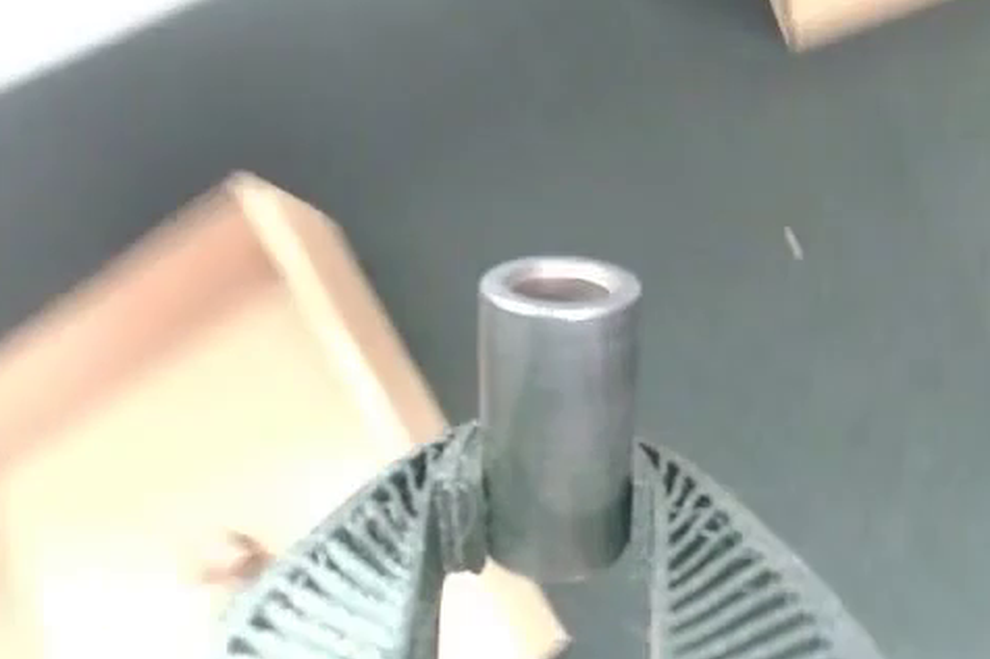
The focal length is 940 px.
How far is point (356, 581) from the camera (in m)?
0.101
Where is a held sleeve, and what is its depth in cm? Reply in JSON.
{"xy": [560, 379], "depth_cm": 11.3}
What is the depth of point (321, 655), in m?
0.091
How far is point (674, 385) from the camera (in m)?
0.263
